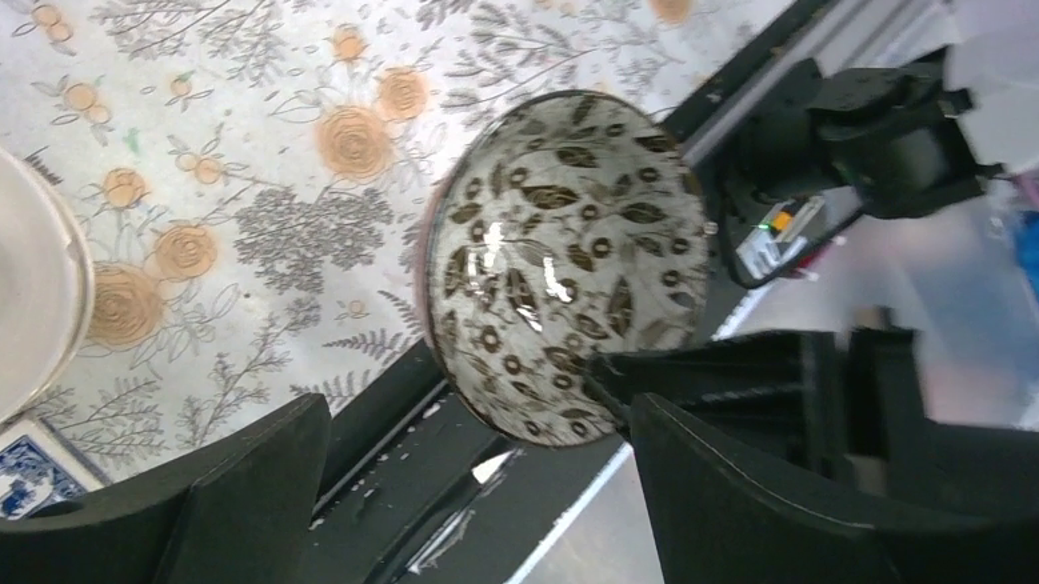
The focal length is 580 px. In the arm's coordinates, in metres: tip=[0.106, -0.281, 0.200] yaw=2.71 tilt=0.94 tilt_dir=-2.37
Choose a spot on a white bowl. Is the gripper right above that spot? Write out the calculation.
White bowl: pixel (7, 290)
Spot straight below the gripper: (441, 385)
Offset right in the image ≈ -0.148 m
Offset up in the image ≈ 0.032 m
Image right, in the arm's axes = (cos(yaw), sin(yaw)) = (cos(2.71), sin(2.71)) = (-0.908, 0.418)
Image up, in the arm's axes = (-sin(yaw), cos(yaw)) = (-0.418, -0.908)
Move = offset right × image right + offset up × image up = -0.148 × (-0.908, 0.418) + 0.032 × (-0.418, -0.908) = (0.121, -0.091) m
New position = tip + move = (0.106, -0.281) + (0.121, -0.091) = (0.227, -0.372) m
Length of the move = √(0.121² + (-0.091)²) = 0.151 m
Lined up (within 0.02 m)? 0.151 ≥ 0.02, so no
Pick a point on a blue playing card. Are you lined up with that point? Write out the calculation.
Blue playing card: pixel (23, 474)
Spot straight below the gripper: (441, 385)
Offset right in the image ≈ -0.138 m
Offset up in the image ≈ -0.048 m
Image right, in the arm's axes = (cos(yaw), sin(yaw)) = (cos(2.71), sin(2.71)) = (-0.908, 0.418)
Image up, in the arm's axes = (-sin(yaw), cos(yaw)) = (-0.418, -0.908)
Move = offset right × image right + offset up × image up = -0.138 × (-0.908, 0.418) + (-0.048) × (-0.418, -0.908) = (0.145, -0.014) m
New position = tip + move = (0.106, -0.281) + (0.145, -0.014) = (0.251, -0.295) m
Length of the move = √(0.145² + (-0.014)²) = 0.146 m
Lined up (within 0.02 m)? 0.146 ≥ 0.02, so no
